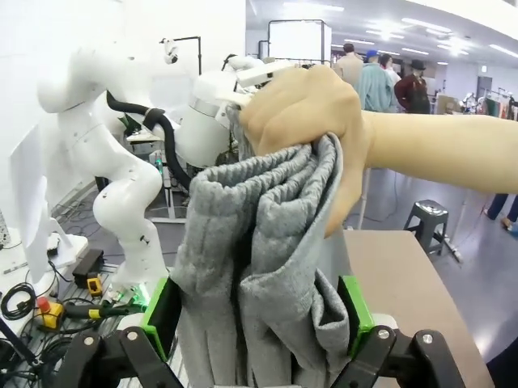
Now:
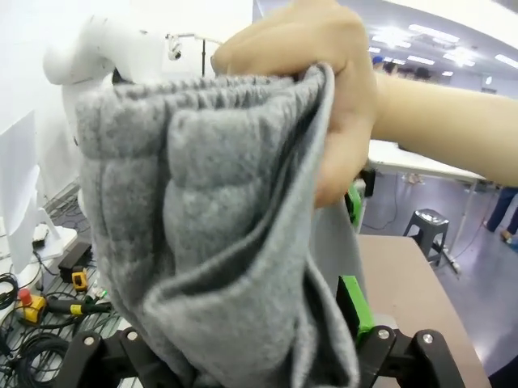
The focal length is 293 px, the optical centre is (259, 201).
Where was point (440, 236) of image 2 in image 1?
[441, 226]
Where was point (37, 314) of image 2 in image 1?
[56, 319]
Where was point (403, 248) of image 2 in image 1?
[402, 243]
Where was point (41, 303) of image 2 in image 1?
[59, 309]
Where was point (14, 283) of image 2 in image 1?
[30, 292]
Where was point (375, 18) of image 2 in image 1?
[369, 12]
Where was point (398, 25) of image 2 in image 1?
[391, 18]
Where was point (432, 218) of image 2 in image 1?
[432, 209]
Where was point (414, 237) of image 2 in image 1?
[415, 228]
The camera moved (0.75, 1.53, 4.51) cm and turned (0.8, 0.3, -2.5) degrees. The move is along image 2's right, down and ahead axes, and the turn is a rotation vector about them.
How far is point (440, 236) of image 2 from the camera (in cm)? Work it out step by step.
In image 1: (441, 226)
Lens distortion: too large to triangulate
Depth by eye ≈ 208.4 cm
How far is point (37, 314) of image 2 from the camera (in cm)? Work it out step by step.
In image 1: (56, 319)
Lens distortion: too large to triangulate
Depth by eye ≈ 60.9 cm
